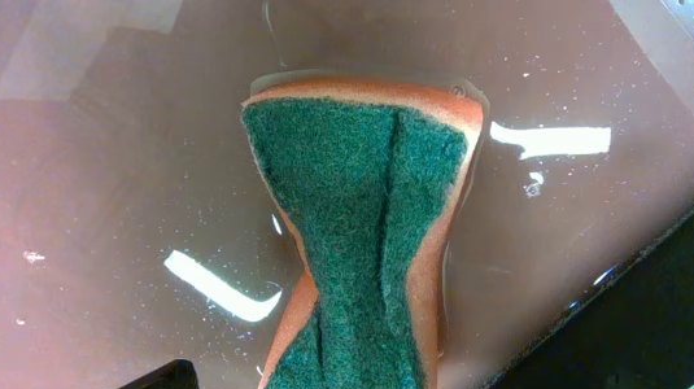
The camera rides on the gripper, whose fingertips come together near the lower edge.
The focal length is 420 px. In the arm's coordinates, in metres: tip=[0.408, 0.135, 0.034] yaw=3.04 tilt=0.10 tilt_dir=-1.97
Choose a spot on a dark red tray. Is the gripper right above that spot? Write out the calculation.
Dark red tray: pixel (118, 195)
Spot straight below the gripper: (399, 352)
Error right in the image ≈ -0.076 m
Error up in the image ≈ 0.034 m
Image right, in the arm's axes = (cos(yaw), sin(yaw)) = (cos(3.04), sin(3.04)) = (-0.995, 0.101)
Image up, in the arm's axes = (-sin(yaw), cos(yaw)) = (-0.101, -0.995)
Move = error right * image right + error up * image up = -0.076 * (-0.995, 0.101) + 0.034 * (-0.101, -0.995) = (0.072, -0.042) m
Target = tip + move = (0.408, 0.135) + (0.072, -0.042) = (0.480, 0.093) m
Distance to move = sqrt(0.072^2 + (-0.042)^2) = 0.083 m
Lined up (within 0.02 m)? 0.083 >= 0.02, so no
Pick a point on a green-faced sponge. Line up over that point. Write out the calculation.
Green-faced sponge: pixel (357, 261)
Spot straight below the gripper: (399, 352)
Error right in the image ≈ -0.010 m
Error up in the image ≈ 0.025 m
Image right, in the arm's axes = (cos(yaw), sin(yaw)) = (cos(3.04), sin(3.04)) = (-0.995, 0.101)
Image up, in the arm's axes = (-sin(yaw), cos(yaw)) = (-0.101, -0.995)
Move = error right * image right + error up * image up = -0.010 * (-0.995, 0.101) + 0.025 * (-0.101, -0.995) = (0.007, -0.026) m
Target = tip + move = (0.408, 0.135) + (0.007, -0.026) = (0.415, 0.109) m
Distance to move = sqrt(0.007^2 + (-0.026)^2) = 0.027 m
Lined up to begin with (within 0.02 m)? 0.027 >= 0.02, so no
